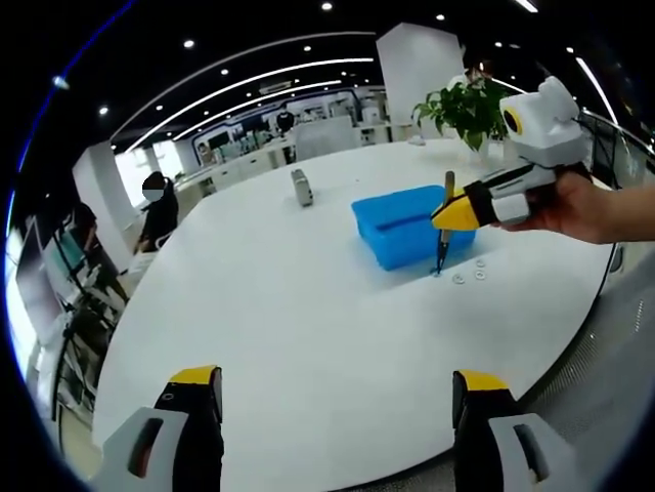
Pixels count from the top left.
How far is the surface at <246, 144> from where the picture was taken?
Somewhere near 379.0 centimetres.

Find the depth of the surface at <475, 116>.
The depth is 43.8 centimetres.

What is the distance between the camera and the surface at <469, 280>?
Depth: 23.2 centimetres.

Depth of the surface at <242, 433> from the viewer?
I'd say 14.2 centimetres.

